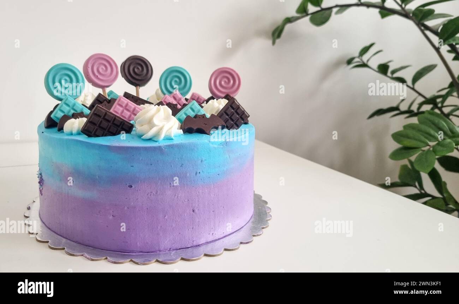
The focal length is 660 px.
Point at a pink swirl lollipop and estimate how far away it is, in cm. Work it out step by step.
Pixel: (100, 71)
Opposite edges: (91, 55), (109, 85)
Size in pixels = √((109 − 91)² + (85 − 55)²) = 35 px
Actual size ≈ 3.9 cm
Depth = focal length × actual size / size in pixels = 660 × 3.9 / 35 = 73.5 cm
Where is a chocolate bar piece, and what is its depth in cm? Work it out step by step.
Pixel: (105, 124)
Opposite edges: (84, 123), (133, 125)
Size in pixels = √((133 − 84)² + (125 − 123)²) = 49 px
Actual size ≈ 4.5 cm
Depth = focal length × actual size / size in pixels = 660 × 4.5 / 49 = 60.6 cm
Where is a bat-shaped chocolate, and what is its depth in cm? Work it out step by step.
Pixel: (201, 124)
Opposite edges: (182, 126), (223, 122)
Size in pixels = √((223 − 182)² + (126 − 122)²) = 41 px
Actual size ≈ 4.0 cm
Depth = focal length × actual size / size in pixels = 660 × 4.0 / 41 = 64.4 cm
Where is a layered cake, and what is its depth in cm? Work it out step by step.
Pixel: (144, 160)
Opposite edges: (39, 151), (252, 168)
Size in pixels = √((252 − 39)² + (168 − 151)²) = 214 px
Actual size ≈ 20.0 cm
Depth = focal length × actual size / size in pixels = 660 × 20.0 / 214 = 61.7 cm
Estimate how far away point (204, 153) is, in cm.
61.0
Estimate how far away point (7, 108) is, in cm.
95.6
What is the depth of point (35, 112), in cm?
97.4
